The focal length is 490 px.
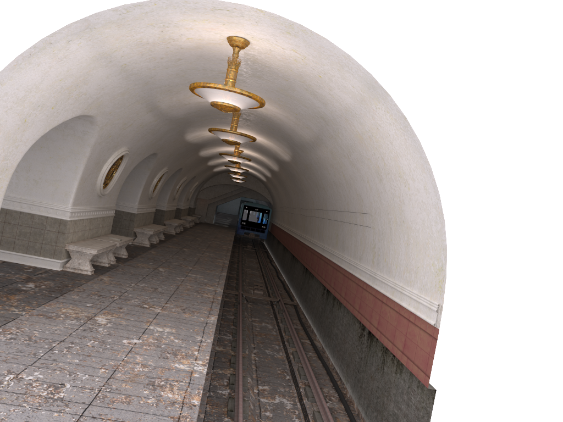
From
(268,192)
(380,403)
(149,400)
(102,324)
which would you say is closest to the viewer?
(149,400)

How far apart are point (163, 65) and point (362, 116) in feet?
10.3

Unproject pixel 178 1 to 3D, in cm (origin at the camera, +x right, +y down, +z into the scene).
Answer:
(-110, -225, 522)

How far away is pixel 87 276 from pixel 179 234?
1279cm

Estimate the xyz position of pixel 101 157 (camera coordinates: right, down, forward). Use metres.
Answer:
(-3.65, -1.07, 9.87)

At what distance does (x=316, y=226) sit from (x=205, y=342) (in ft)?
28.1

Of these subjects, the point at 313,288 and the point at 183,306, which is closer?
the point at 183,306

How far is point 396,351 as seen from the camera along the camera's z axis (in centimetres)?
659

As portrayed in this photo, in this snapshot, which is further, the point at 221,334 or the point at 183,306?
the point at 221,334

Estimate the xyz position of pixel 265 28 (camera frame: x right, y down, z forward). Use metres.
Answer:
(-0.18, -2.15, 5.73)

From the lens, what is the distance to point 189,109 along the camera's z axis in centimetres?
1086

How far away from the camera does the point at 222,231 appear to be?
30.3 m

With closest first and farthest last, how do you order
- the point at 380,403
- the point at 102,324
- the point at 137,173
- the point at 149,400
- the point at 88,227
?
1. the point at 149,400
2. the point at 102,324
3. the point at 380,403
4. the point at 88,227
5. the point at 137,173

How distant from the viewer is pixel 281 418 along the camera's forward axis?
24.0ft

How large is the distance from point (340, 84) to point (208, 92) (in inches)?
66.6

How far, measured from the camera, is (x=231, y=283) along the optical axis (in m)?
17.8

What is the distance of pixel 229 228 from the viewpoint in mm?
34004

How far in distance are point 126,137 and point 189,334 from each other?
5240 mm

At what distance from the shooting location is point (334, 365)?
1009cm

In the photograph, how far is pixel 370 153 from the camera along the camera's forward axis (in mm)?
7314

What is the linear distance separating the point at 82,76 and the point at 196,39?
1.58 m

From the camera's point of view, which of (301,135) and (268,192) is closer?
(301,135)

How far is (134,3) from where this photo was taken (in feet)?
16.8
